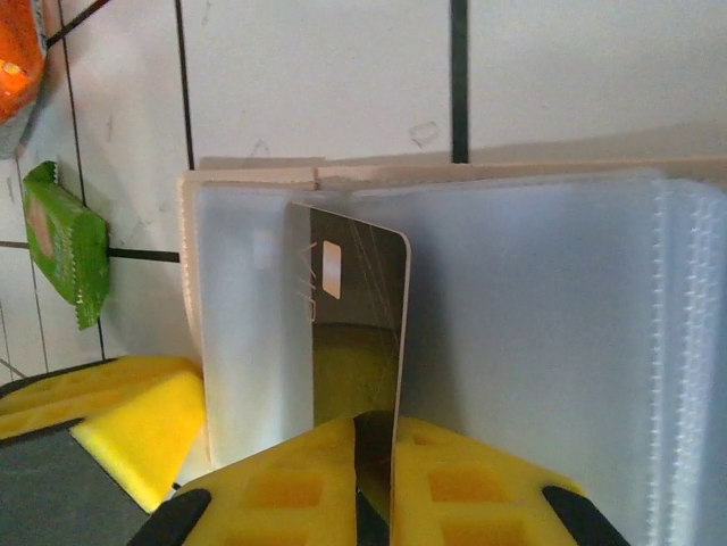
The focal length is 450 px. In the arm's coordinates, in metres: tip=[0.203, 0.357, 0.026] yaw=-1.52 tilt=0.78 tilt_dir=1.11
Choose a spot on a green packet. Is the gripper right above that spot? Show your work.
Green packet: pixel (66, 233)
Where the gripper would land: (414, 419)
Offset right in the image ~ -0.165 m
Offset up in the image ~ 0.044 m
Image right, in the arm's axes = (cos(yaw), sin(yaw)) = (cos(-1.52), sin(-1.52)) = (0.051, -0.999)
Image up, in the arm's axes = (-sin(yaw), cos(yaw)) = (0.999, 0.051)
Move = offset right * image right + offset up * image up = -0.165 * (0.051, -0.999) + 0.044 * (0.999, 0.051) = (0.036, 0.167) m
Goal = tip + move = (0.203, 0.357) + (0.036, 0.167) = (0.239, 0.524) m
Length of the move = sqrt(0.036**2 + 0.167**2) = 0.171 m
Lined up (within 0.02 m)? 0.171 >= 0.02, so no
